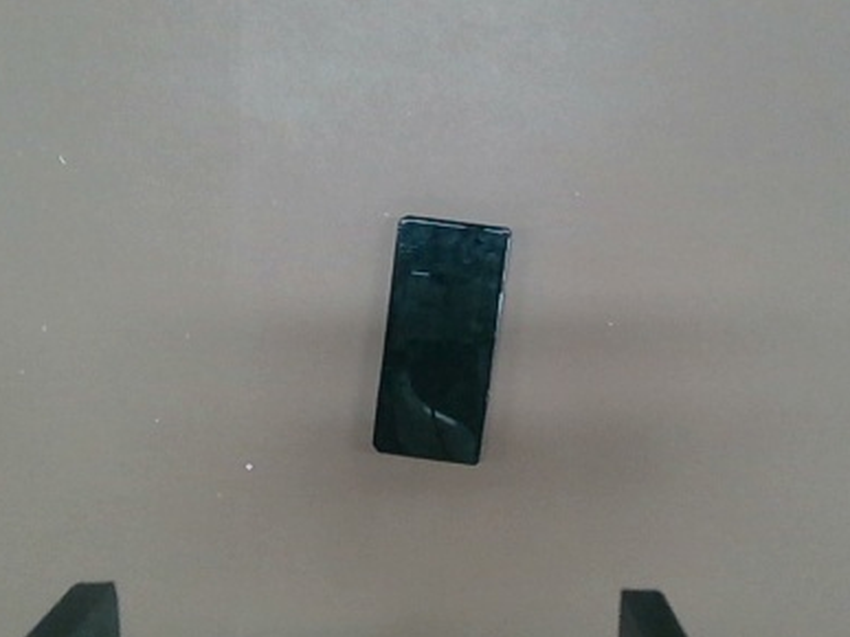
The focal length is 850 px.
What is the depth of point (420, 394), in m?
0.557
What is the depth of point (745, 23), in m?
0.525
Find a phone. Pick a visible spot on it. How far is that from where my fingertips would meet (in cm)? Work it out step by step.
Where the fingertips would meet: at (377, 609), depth: about 16.4 cm
Phone: at (451, 264), depth: about 54.3 cm
Ahead = object depth - fingertip depth = 54.3 - 16.4 = 37.9 cm
Right of the fingertips: about 2.2 cm
Down from the fingertips: about -8.2 cm
Straight-line distance = sqrt(ahead^2 + right^2 + down^2) = sqrt(37.9^2 + 2.2^2 + (-8.2)^2) = 38.8 cm
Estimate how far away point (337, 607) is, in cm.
58.9
